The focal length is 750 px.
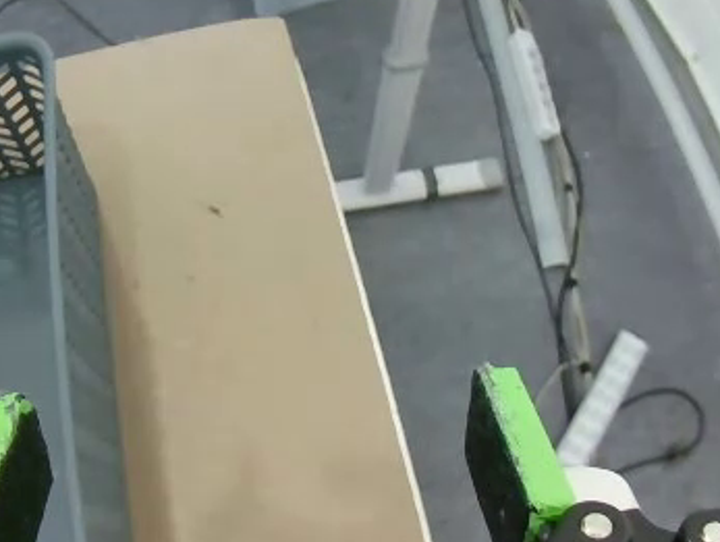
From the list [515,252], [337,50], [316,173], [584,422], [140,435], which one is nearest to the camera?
[140,435]

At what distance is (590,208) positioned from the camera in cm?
150.0

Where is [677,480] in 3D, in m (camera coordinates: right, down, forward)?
(0.608, 0.398, 1.321)

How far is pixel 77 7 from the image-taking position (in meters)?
1.59

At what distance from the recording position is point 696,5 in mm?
1470

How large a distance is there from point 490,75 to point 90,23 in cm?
90.5

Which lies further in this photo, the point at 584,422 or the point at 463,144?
the point at 463,144

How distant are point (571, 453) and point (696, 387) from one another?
30.8cm

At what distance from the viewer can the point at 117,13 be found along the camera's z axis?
62.65 inches

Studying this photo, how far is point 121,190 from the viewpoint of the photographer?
17.73 inches

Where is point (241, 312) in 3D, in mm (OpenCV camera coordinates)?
(-67, 24, 428)

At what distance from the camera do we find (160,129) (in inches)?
18.40

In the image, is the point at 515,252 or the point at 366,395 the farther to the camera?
the point at 515,252

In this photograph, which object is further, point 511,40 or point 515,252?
point 511,40

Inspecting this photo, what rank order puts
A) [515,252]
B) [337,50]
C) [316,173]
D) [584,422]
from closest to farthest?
1. [316,173]
2. [584,422]
3. [515,252]
4. [337,50]

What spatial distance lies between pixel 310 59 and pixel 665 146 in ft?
2.64

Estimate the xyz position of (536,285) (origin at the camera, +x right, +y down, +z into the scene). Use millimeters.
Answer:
(340, 30, 1438)

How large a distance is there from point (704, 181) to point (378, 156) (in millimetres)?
764

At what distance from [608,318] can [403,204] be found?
18.17 inches

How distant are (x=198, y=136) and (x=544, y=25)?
4.557 ft

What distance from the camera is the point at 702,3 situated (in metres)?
1.45

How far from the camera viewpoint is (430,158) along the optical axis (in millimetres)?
1516

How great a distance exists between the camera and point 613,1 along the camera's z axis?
169.7 cm
